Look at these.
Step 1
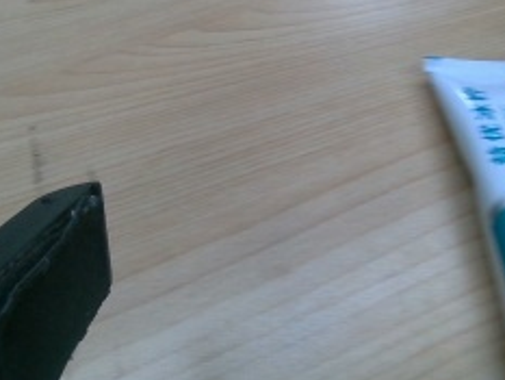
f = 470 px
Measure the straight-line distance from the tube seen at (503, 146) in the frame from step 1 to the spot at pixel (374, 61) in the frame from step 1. 7 cm
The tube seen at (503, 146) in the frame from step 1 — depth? 16 cm
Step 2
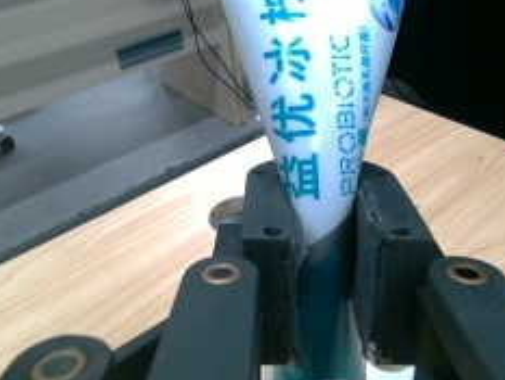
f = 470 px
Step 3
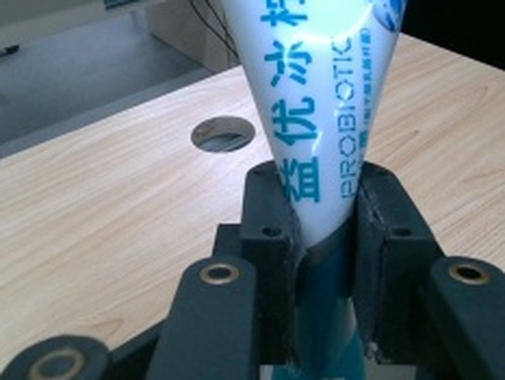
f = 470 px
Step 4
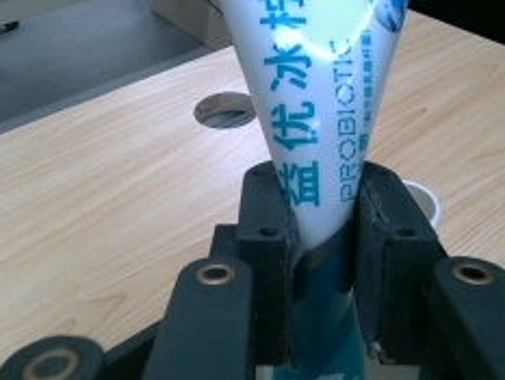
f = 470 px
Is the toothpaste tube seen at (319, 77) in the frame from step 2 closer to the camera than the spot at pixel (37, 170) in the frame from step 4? yes
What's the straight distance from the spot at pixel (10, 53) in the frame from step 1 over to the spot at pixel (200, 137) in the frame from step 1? 11 cm
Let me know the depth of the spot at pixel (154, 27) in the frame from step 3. 189 cm
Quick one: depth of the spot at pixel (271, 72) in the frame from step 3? 8 cm
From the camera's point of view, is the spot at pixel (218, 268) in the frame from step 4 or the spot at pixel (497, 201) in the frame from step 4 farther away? the spot at pixel (497, 201) in the frame from step 4
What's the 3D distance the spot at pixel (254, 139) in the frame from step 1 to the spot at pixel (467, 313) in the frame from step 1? 10 cm
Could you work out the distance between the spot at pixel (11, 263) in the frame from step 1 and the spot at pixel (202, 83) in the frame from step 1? 15 cm
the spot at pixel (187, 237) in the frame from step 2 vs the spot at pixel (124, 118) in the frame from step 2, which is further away the spot at pixel (124, 118) in the frame from step 2
